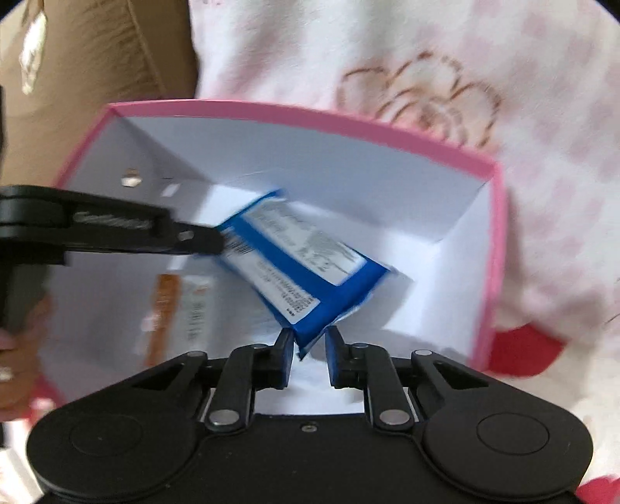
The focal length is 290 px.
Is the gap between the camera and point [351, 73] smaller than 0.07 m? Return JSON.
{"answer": false}
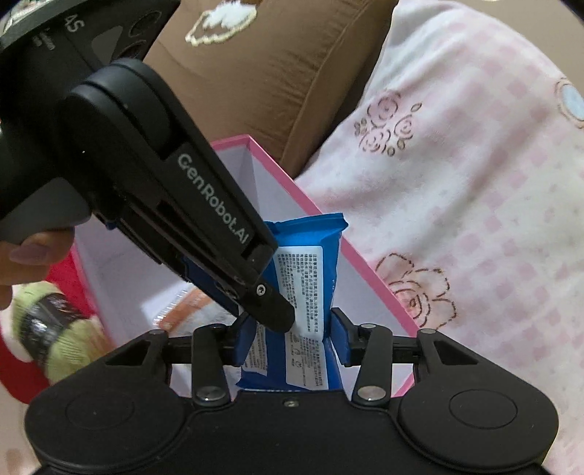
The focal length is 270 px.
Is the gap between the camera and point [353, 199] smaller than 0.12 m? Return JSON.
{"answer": false}
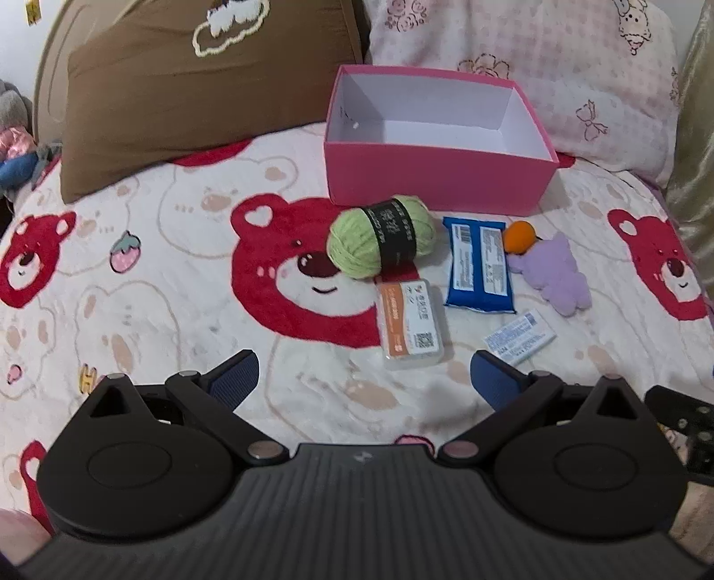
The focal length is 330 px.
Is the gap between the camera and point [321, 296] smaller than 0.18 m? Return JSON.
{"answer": false}
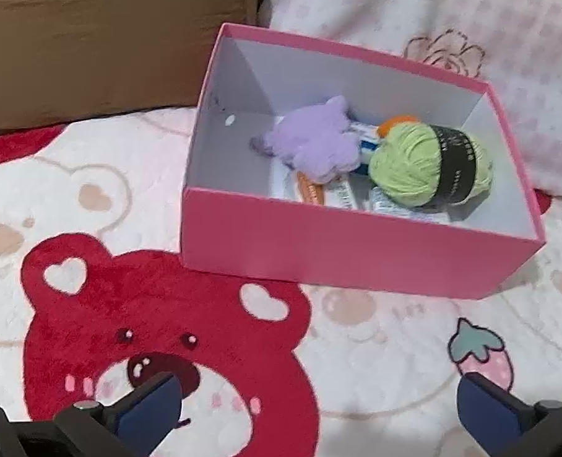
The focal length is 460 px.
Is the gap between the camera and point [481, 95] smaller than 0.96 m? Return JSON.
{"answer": true}
